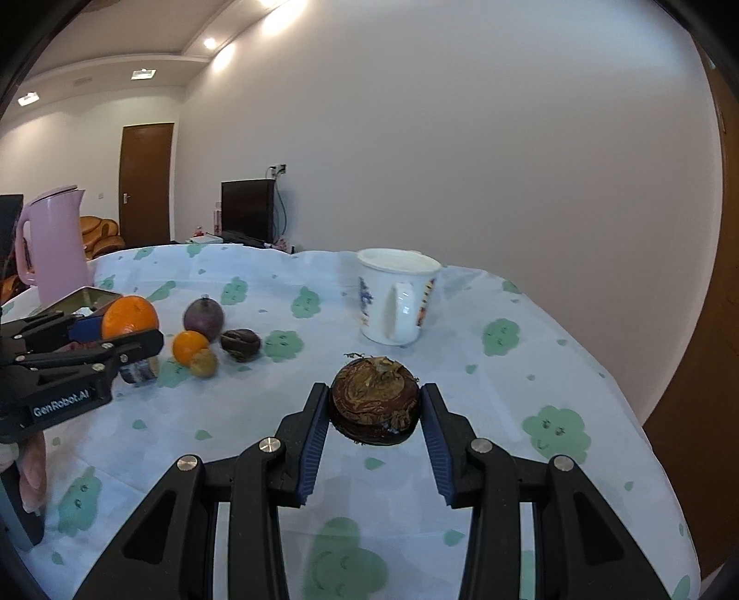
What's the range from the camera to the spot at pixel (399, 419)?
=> 10.1 centimeters.
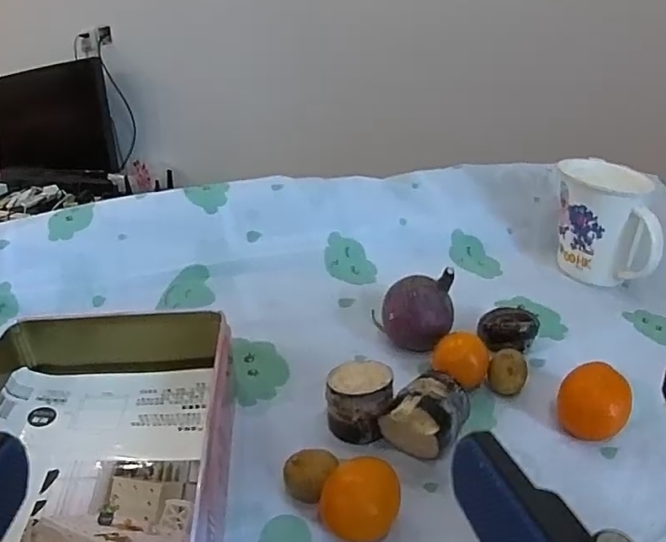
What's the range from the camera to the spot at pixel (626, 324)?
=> 37.3 centimeters.
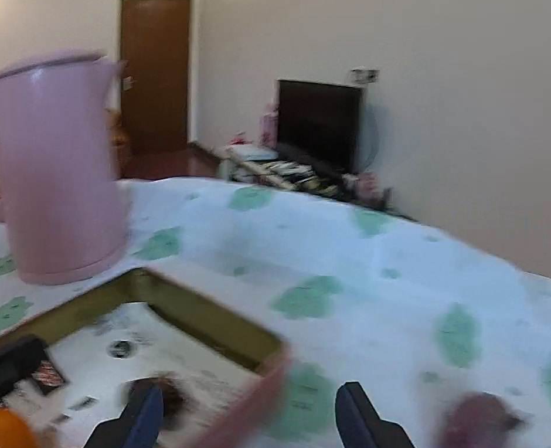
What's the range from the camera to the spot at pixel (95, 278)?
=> 32.7 centimeters.
